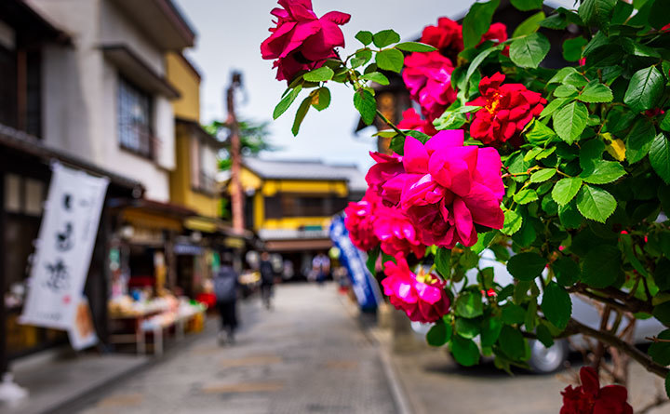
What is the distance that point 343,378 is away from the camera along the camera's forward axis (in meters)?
8.52

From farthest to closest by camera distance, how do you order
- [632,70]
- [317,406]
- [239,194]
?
[239,194]
[317,406]
[632,70]

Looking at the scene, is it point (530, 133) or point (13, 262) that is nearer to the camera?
point (530, 133)

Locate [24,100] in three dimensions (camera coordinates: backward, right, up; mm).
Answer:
(-11117, -6488, 2218)

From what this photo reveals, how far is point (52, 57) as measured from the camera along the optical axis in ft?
39.3

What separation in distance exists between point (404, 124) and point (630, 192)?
2.00 ft

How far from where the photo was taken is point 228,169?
39.3 metres

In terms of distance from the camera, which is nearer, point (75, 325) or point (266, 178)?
point (75, 325)

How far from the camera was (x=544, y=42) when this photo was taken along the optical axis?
4.45 ft

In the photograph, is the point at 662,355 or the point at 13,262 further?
the point at 13,262

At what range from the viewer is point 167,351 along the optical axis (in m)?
11.4

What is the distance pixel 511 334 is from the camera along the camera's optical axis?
152 cm

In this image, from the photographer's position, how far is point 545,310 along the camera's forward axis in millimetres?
1228

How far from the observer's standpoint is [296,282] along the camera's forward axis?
4125 centimetres

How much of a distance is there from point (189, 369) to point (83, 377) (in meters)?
1.79

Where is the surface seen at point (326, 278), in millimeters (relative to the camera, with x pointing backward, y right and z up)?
(-41562, -691, -5600)

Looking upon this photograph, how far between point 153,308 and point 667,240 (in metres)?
11.8

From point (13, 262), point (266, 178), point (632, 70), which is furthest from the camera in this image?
point (266, 178)

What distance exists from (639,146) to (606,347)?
124cm

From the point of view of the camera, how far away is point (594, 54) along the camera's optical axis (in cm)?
115

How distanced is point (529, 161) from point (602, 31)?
336mm

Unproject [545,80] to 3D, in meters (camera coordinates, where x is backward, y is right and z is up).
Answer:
(-1.41, 0.56, 0.33)

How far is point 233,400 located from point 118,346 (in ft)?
17.4
